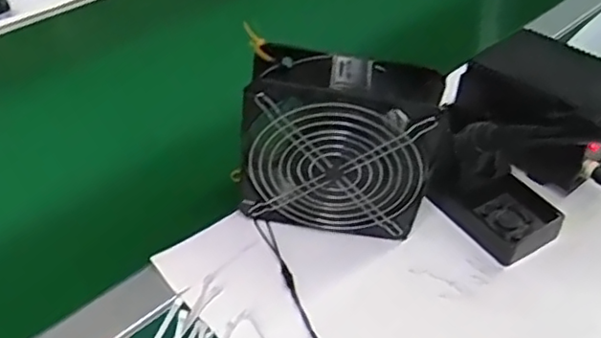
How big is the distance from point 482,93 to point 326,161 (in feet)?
0.712

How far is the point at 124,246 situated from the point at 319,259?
2.303 feet

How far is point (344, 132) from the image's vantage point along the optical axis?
18.67 inches

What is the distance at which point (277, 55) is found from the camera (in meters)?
0.488

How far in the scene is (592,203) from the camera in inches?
22.98

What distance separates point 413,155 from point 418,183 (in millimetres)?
36

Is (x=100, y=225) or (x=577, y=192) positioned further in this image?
(x=100, y=225)

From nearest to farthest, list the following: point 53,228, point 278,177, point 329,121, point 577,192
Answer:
1. point 329,121
2. point 278,177
3. point 577,192
4. point 53,228

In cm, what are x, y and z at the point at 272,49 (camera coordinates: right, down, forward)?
(-2.2, -9.1, 48.6)

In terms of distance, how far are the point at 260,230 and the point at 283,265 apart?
0.140 ft

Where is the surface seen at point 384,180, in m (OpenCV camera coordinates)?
(0.066, 0.009, 0.501)

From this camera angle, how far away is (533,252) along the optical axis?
0.528 metres

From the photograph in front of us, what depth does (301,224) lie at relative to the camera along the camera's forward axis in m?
0.545

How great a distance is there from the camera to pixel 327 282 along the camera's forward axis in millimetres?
507

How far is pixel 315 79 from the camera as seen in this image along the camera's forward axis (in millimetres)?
491

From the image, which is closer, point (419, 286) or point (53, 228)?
point (419, 286)

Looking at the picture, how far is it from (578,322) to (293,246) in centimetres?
23.3

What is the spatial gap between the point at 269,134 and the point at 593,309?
0.964ft

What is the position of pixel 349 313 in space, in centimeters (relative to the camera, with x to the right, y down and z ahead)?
(3.8, 11.3, 49.2)

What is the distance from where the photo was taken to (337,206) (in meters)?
0.527

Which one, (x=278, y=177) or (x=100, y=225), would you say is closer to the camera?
(x=278, y=177)

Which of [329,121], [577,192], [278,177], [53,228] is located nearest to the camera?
[329,121]

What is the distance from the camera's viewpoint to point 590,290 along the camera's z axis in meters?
0.519
